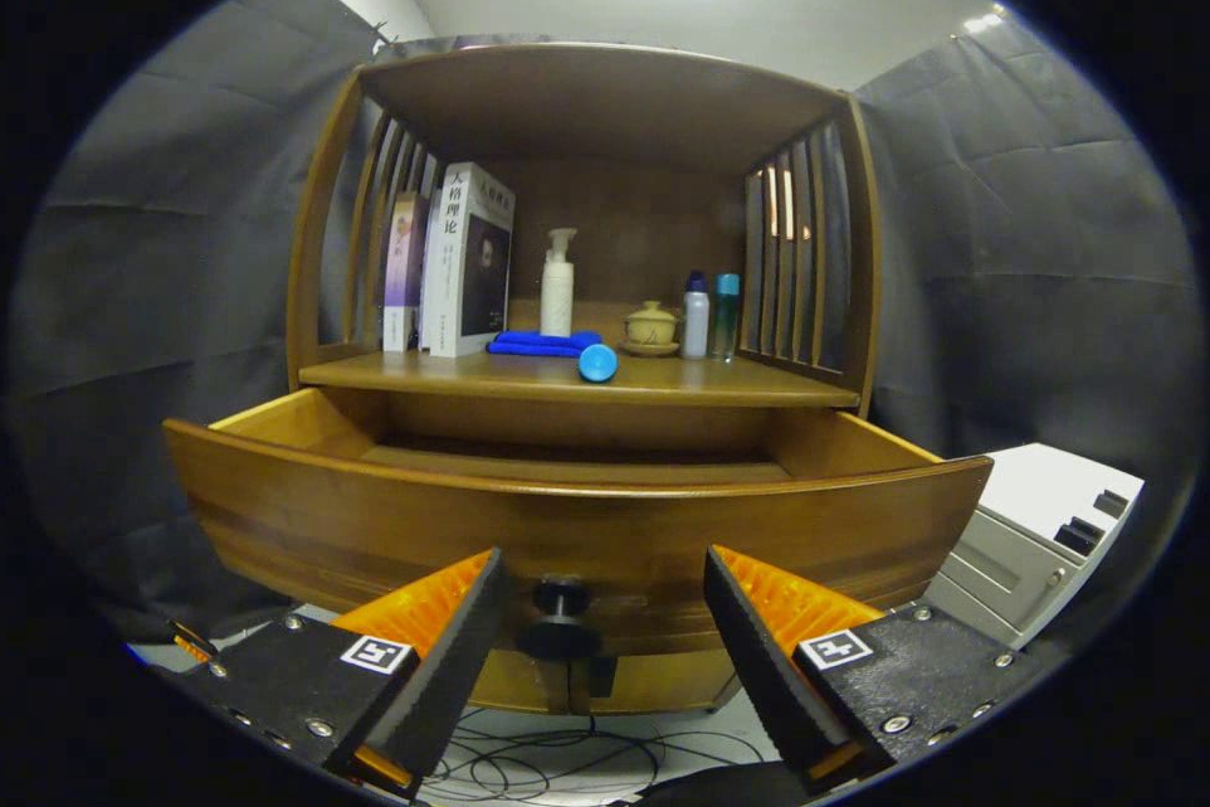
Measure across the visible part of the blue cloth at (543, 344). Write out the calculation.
Physical size ≈ 13.3 cm
Opposite edges: (489, 344), (594, 344)
Apparent size = 594 − 489 = 105 px
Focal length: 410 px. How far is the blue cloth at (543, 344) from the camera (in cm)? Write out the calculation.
Distance from the camera = focal length × physical size ÷ apparent size = 410 × 13.3 ÷ 105 = 51.9 cm
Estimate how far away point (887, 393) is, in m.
1.026
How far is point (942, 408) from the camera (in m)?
0.841
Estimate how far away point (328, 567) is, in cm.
14.7
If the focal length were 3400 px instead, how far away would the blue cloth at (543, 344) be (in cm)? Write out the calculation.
Distance from the camera = focal length × physical size ÷ apparent size = 3400 × 13.3 ÷ 105 = 430.7 cm
